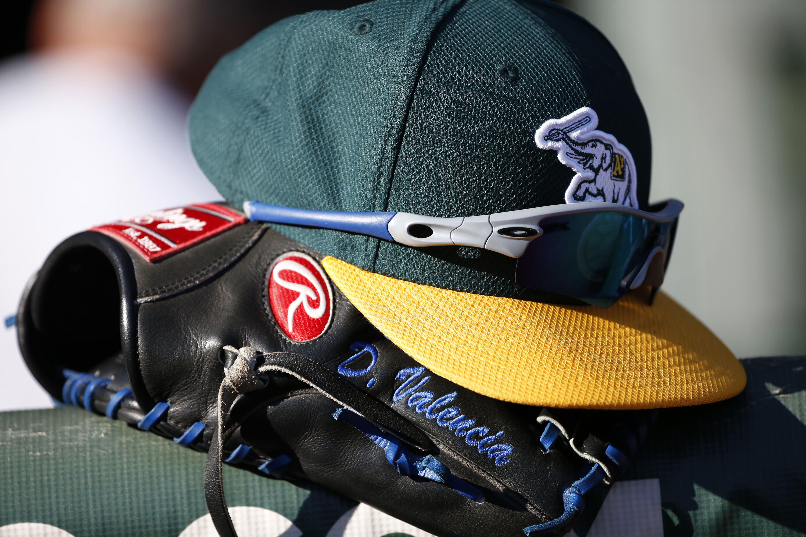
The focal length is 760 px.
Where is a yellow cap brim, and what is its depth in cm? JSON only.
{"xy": [550, 344], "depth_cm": 26.0}
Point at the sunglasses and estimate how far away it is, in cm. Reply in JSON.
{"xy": [530, 238], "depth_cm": 26.0}
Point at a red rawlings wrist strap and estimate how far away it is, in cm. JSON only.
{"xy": [171, 229], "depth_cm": 30.0}
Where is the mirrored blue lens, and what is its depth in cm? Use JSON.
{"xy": [591, 255], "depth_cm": 26.9}
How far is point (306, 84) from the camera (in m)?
0.284
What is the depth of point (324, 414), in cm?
26.6
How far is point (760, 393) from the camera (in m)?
0.301
